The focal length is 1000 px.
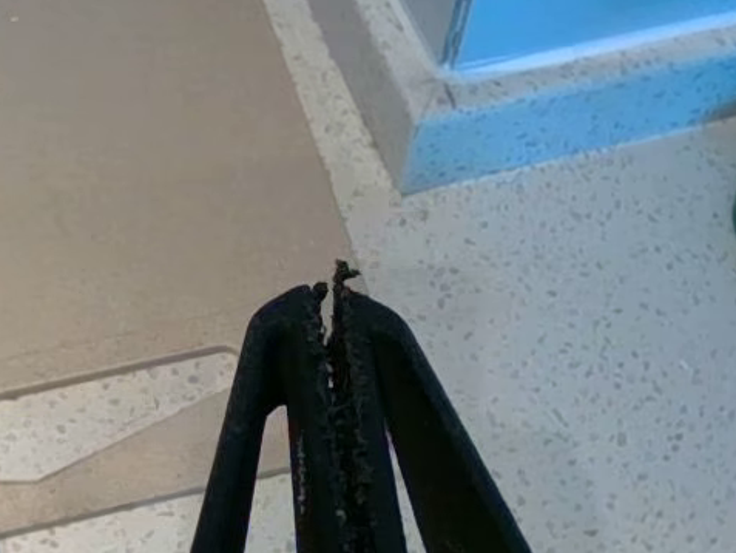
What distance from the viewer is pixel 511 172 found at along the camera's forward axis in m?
0.39

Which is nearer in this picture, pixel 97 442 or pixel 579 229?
pixel 97 442

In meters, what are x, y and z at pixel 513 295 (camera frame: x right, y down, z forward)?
(0.050, 0.008, 0.365)

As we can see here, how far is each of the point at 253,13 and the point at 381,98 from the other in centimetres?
8.2

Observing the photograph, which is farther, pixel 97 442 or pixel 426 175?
pixel 426 175

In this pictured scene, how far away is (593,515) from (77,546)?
0.537ft

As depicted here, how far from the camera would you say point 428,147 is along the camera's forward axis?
0.36 metres

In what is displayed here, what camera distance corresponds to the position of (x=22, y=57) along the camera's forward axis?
39.5 cm

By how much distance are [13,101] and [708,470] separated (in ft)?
0.94

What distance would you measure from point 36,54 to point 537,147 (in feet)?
0.66

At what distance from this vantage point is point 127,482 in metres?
0.30

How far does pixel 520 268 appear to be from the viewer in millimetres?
372

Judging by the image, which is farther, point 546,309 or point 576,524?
point 546,309

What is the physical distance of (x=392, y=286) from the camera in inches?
14.22

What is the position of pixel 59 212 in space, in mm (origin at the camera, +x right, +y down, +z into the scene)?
(-115, -24, 358)

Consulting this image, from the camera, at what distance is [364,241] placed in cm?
37.0

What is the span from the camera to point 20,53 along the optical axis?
39.6 cm

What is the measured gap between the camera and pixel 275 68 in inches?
15.85

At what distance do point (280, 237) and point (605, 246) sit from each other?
0.12m

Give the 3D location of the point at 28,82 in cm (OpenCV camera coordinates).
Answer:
(-13.6, -7.8, 38.8)

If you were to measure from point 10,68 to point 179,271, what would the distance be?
11.9 centimetres
